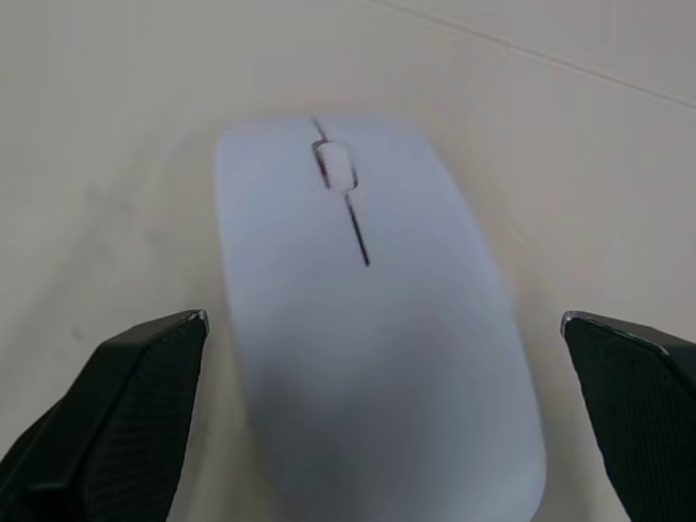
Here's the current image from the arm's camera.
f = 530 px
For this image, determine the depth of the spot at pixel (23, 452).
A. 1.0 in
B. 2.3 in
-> B. 2.3 in
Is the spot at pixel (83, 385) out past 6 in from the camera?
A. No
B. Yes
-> A. No
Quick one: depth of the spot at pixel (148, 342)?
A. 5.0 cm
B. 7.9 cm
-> B. 7.9 cm
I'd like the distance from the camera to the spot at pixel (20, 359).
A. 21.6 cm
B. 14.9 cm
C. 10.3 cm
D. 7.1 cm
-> C. 10.3 cm
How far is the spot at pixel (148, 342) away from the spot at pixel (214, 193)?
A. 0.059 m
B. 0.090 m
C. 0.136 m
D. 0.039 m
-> A. 0.059 m
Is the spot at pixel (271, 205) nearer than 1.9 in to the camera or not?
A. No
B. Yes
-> A. No
